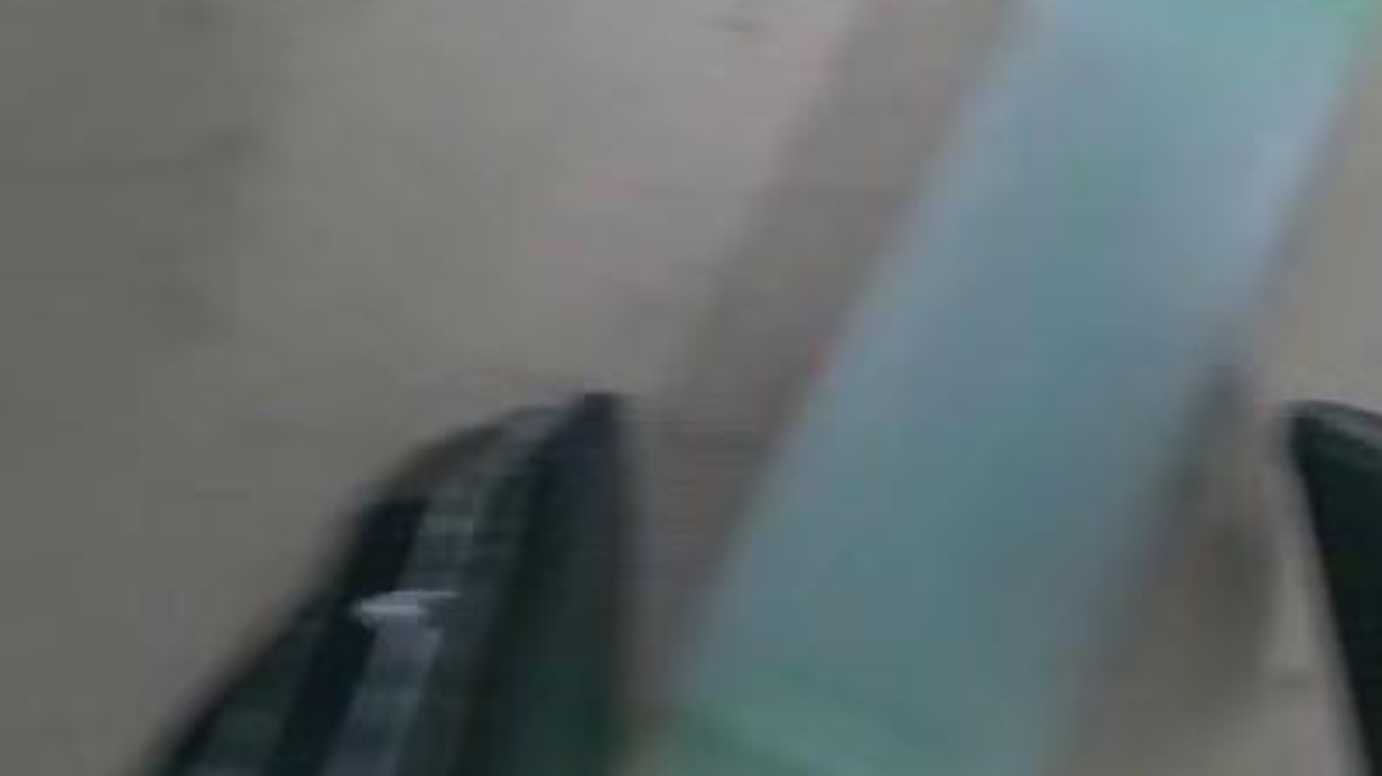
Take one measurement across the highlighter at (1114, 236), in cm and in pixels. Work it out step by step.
True size ≈ 2.5 cm
Edges: (941, 150), (1250, 304)
Apparent size = sqrt((1250 - 941)^2 + (304 - 150)^2) = 345 px
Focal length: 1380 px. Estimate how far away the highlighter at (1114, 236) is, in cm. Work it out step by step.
Depth = focal length * true size / apparent size = 1380 * 2.5 / 345 = 10.0 cm
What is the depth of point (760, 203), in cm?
11.1
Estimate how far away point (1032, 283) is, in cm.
9.7
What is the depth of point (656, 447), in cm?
10.3
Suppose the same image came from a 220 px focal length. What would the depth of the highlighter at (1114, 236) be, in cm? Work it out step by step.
Depth = focal length * true size / apparent size = 220 * 2.5 / 345 = 1.6 cm
